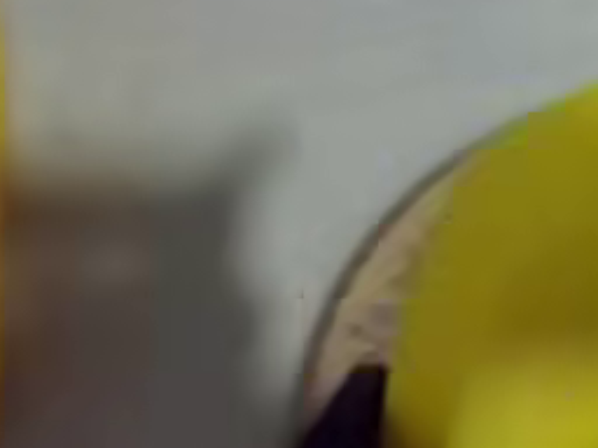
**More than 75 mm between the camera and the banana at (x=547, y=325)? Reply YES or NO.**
YES

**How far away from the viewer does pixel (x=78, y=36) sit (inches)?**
15.0 in

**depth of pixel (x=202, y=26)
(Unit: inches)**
15.0 in

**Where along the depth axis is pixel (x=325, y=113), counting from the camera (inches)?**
14.8 in

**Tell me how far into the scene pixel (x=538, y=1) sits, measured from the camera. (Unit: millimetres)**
381 mm

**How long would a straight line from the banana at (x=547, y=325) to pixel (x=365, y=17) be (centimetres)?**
29.5 cm

